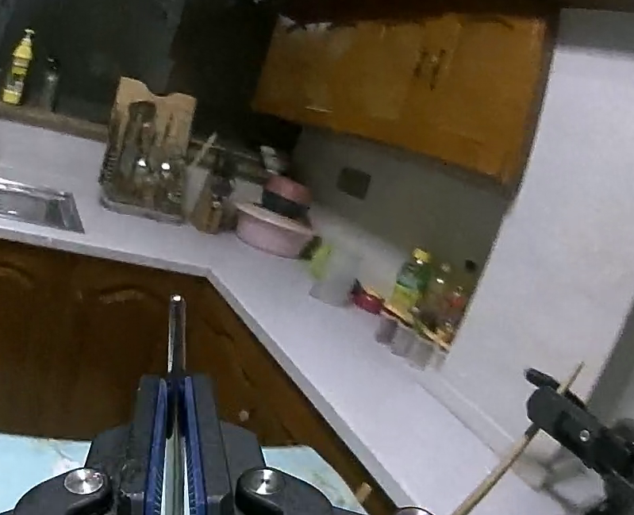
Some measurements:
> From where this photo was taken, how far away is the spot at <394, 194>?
62.7 inches
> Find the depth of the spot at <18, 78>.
51.3 inches
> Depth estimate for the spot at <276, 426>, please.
36.2 inches
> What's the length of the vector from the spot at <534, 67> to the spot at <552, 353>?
21.5 inches
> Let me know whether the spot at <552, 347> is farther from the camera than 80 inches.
nope
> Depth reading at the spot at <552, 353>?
32.7 inches
